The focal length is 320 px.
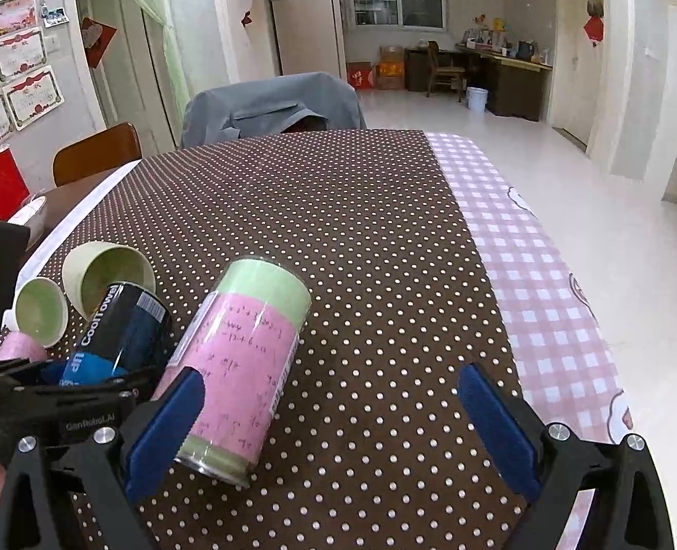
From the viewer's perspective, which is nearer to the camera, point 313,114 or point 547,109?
point 313,114

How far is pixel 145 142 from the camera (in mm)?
1926

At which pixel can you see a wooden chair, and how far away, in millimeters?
(97,155), 717 millimeters

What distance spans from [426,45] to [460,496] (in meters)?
5.03

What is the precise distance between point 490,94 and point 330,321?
152.64 inches

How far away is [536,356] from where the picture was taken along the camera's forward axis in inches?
7.88

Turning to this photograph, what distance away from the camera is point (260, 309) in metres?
0.17

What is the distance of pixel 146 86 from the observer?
5.412 feet

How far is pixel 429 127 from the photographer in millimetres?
2571

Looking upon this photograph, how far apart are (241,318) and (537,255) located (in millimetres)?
281

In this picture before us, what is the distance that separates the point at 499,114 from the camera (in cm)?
295.3

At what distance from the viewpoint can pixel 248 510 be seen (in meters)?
0.14

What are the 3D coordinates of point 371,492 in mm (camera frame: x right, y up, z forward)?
(20, -123, 149)

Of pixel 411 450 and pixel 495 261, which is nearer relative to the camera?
pixel 411 450

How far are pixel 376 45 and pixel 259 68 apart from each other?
7.765 ft

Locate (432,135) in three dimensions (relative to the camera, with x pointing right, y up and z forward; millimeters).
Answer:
(169, 249, 515)

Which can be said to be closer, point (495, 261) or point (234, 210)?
point (495, 261)

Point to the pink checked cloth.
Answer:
(552,289)

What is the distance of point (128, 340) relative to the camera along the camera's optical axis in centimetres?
17.3
